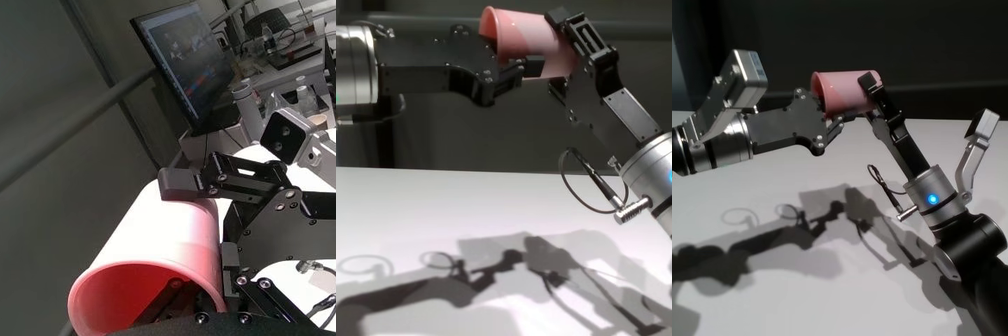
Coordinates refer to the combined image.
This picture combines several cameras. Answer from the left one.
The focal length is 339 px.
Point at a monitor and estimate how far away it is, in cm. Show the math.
Location: (186, 54)
Edge pixels: (162, 10), (215, 100)
Apparent size = √((215 − 162)² + (100 − 10)²) = 104 px
Real size ≈ 35.5 cm
Depth = focal length × real size ÷ apparent size = 339 × 35.5 ÷ 104 = 115.7 cm
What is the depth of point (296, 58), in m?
1.550
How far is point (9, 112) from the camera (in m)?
0.942
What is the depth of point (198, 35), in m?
1.323
